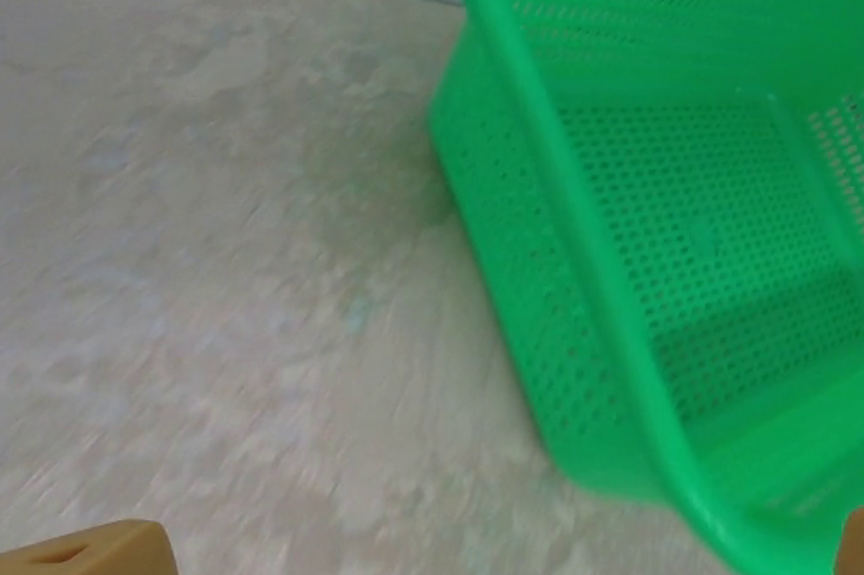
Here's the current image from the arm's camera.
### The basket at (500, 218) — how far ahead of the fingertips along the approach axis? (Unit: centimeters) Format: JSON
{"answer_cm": 17.2}

